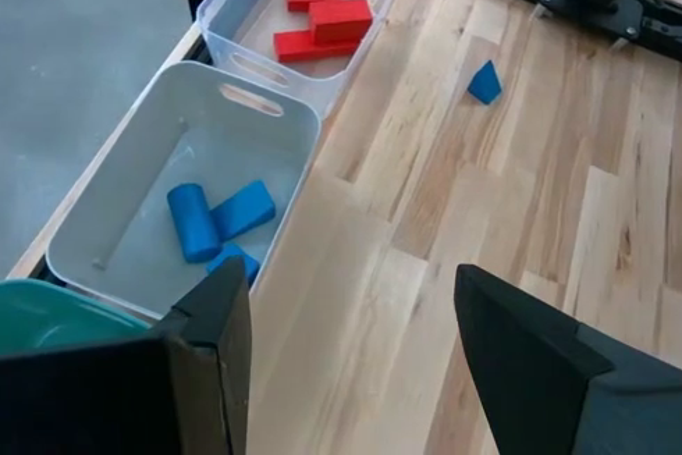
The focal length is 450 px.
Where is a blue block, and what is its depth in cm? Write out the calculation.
Location: (244, 212)
Edge pixels: (214, 224), (270, 196)
Span in the image = √((270 − 214)² + (224 − 196)²) = 63 px
True span ≈ 5.5 cm
Distance = focal length × true span ÷ span in the image = 450 × 5.5 ÷ 63 = 39.3 cm
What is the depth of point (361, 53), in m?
0.491
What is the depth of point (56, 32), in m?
1.474
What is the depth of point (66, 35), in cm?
147.7
